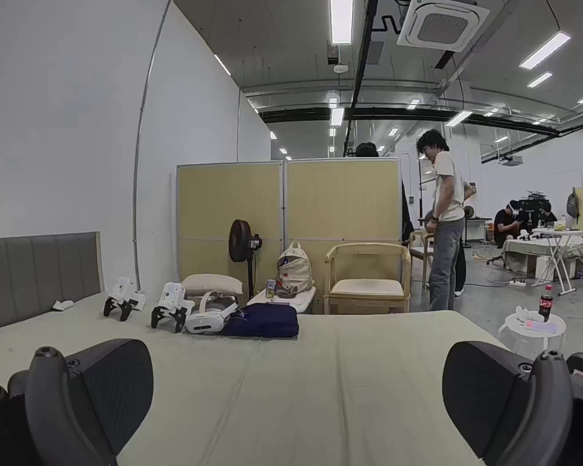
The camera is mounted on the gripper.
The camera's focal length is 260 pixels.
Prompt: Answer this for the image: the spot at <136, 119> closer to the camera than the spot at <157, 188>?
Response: yep

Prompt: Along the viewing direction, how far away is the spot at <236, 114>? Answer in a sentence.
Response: It's 12.7 feet away.

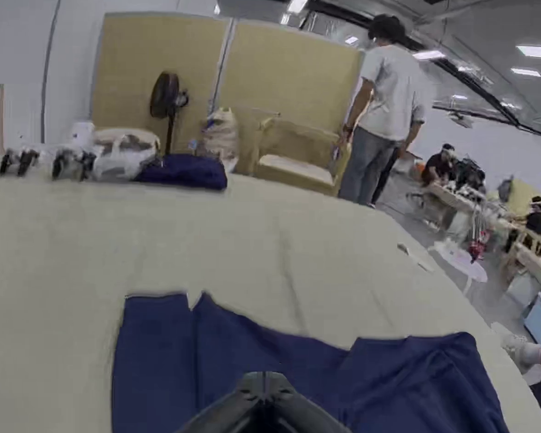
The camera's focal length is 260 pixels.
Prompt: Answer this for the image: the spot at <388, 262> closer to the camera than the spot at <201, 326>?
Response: nope

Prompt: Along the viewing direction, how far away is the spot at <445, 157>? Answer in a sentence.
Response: It's 13.2 feet away.

